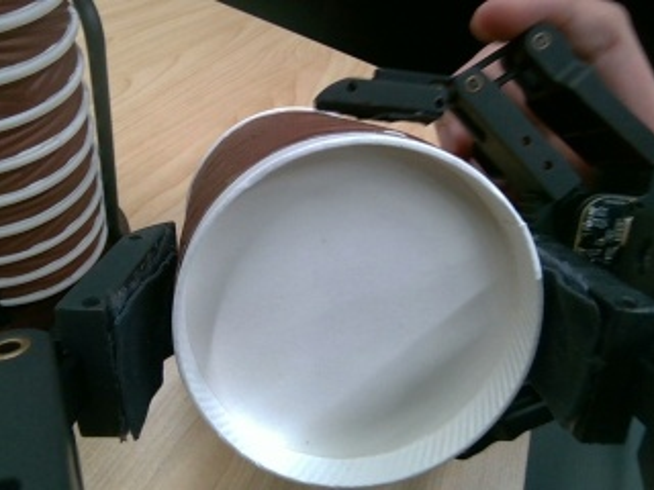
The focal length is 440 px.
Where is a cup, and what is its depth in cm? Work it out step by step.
Location: (356, 315)
Edge pixels: (178, 273), (536, 338)
Size in pixels = sqrt((536 - 178)^2 + (338 - 273)^2) = 364 px
True size ≈ 6.9 cm
Depth = focal length * true size / size in pixels = 440 * 6.9 / 364 = 8.3 cm
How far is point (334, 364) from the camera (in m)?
0.091
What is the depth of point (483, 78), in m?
0.134
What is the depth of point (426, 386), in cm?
9.1
